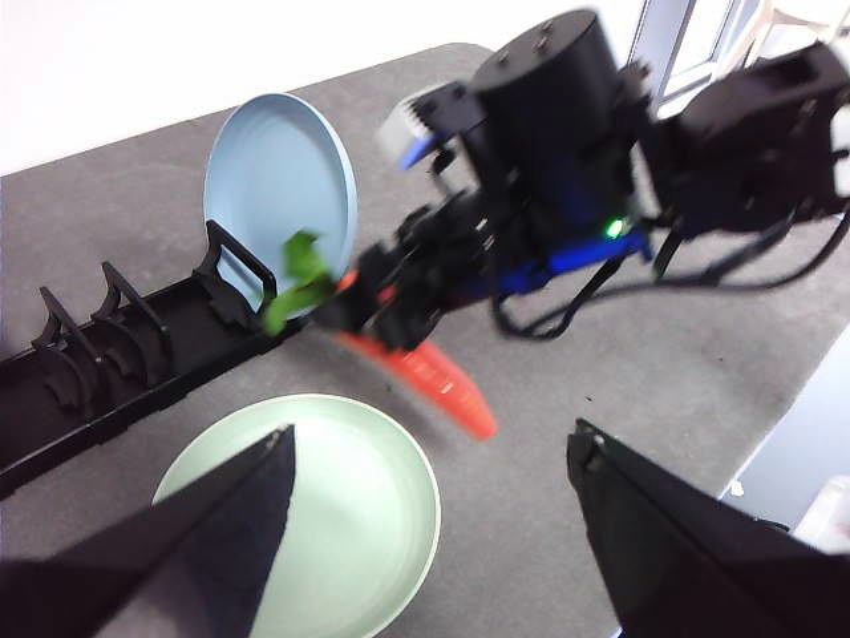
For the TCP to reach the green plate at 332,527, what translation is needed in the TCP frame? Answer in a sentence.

Getting the fingertips onto the green plate at 332,527 requires moving 74mm left, 222mm down and 243mm forward.

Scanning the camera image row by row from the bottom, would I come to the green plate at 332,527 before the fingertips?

Yes.

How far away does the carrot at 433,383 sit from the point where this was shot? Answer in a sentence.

From the viewpoint of this photo, the carrot at 433,383 is 470mm away.

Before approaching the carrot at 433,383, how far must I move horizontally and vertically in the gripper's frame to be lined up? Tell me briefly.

It's 1mm left and 139mm down.

